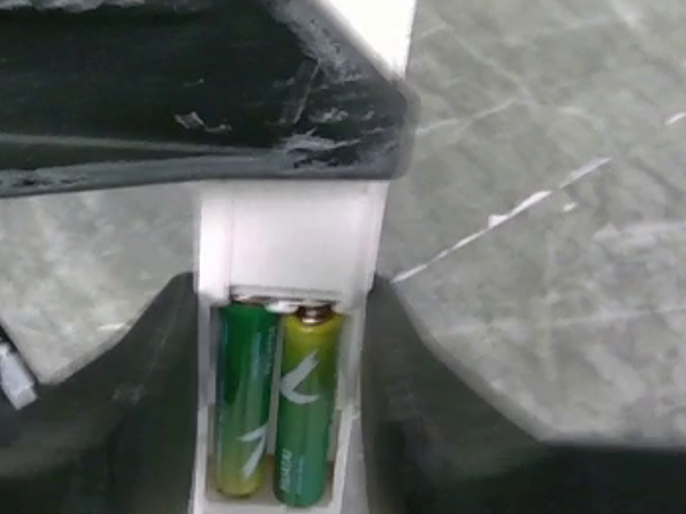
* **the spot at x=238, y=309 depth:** 13.0cm.
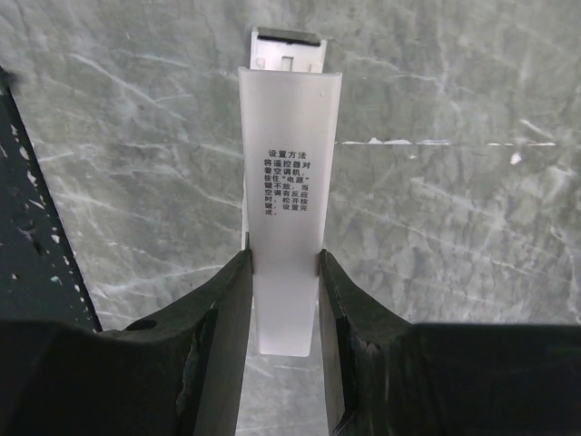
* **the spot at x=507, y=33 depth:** 16.4cm.
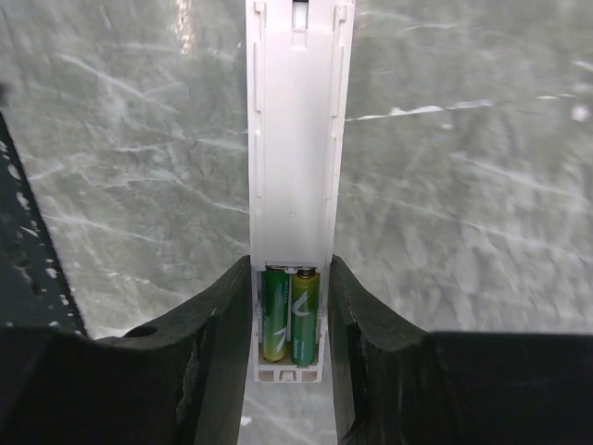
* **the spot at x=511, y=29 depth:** 15.1cm.
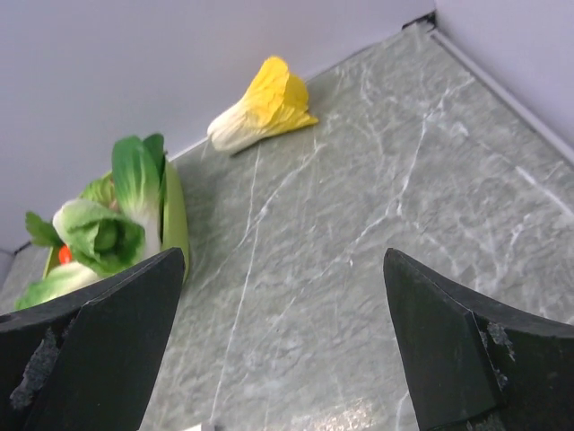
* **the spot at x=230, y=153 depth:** 68.3cm.
